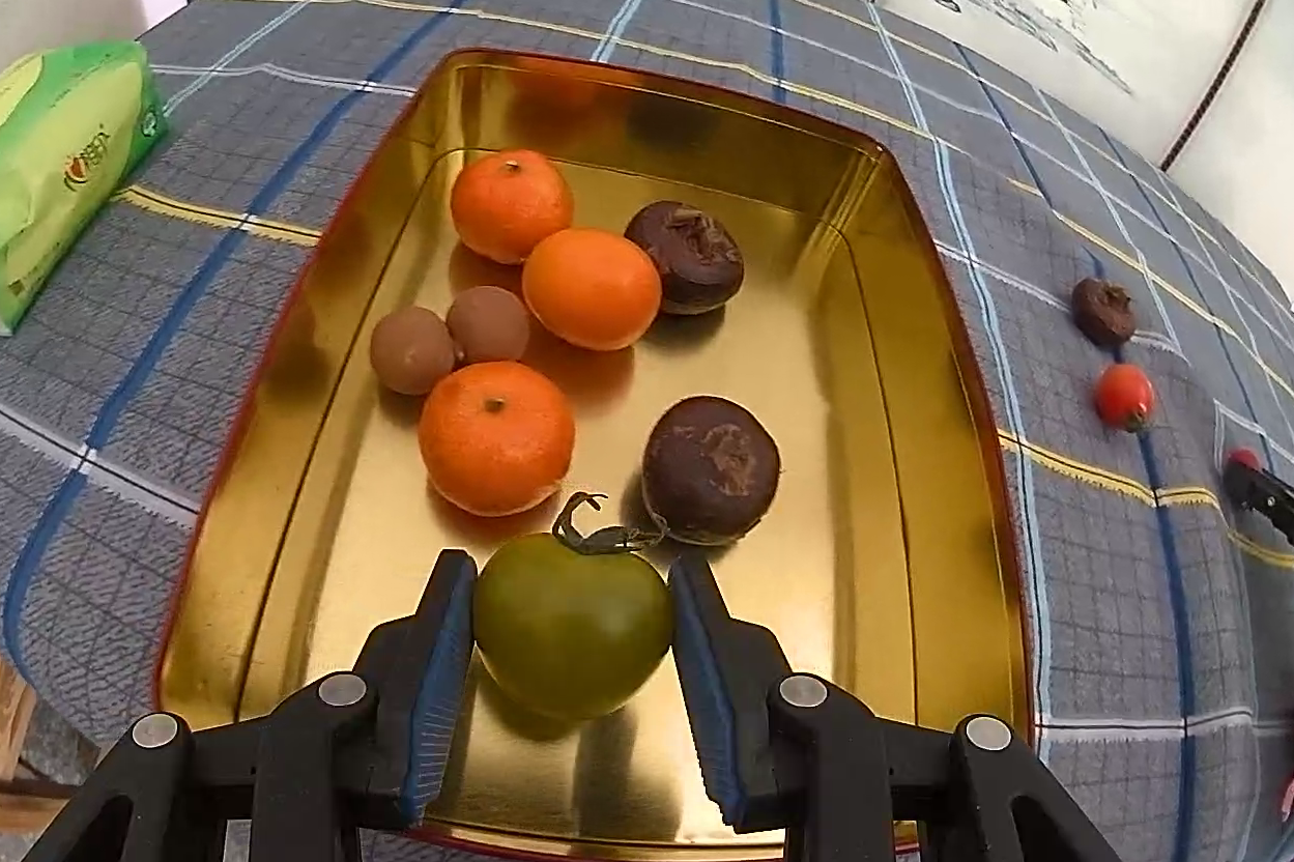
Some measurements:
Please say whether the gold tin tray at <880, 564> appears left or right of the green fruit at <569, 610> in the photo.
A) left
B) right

B) right

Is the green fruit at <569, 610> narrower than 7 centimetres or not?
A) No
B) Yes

B) Yes

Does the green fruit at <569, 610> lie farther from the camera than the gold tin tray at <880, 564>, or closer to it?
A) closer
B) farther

A) closer

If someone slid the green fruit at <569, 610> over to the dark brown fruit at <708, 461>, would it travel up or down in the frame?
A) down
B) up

B) up

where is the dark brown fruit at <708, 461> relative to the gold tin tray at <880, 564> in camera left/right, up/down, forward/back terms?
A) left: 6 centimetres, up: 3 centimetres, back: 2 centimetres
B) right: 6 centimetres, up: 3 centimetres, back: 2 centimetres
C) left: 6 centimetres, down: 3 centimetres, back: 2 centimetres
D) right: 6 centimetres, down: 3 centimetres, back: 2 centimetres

A) left: 6 centimetres, up: 3 centimetres, back: 2 centimetres

